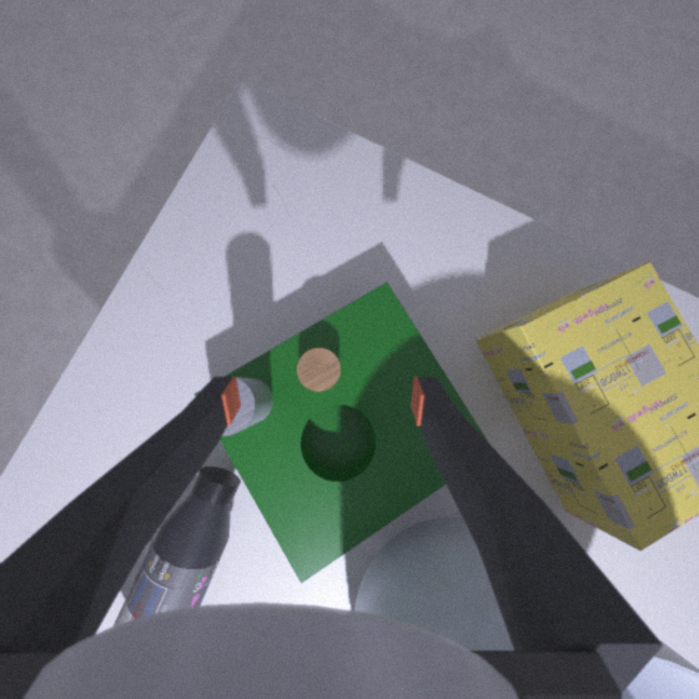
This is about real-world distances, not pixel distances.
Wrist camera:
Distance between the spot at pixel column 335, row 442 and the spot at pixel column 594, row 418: 0.18 m
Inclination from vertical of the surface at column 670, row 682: 3 deg
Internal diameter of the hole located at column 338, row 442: 0.05 m
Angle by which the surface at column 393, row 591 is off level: 85 deg
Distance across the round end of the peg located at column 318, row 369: 0.03 m
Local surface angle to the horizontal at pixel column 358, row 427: 0 deg
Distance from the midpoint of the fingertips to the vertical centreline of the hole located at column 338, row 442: 0.04 m
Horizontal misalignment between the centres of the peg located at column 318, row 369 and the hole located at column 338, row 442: 0.05 m
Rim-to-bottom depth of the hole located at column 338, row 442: 0.03 m
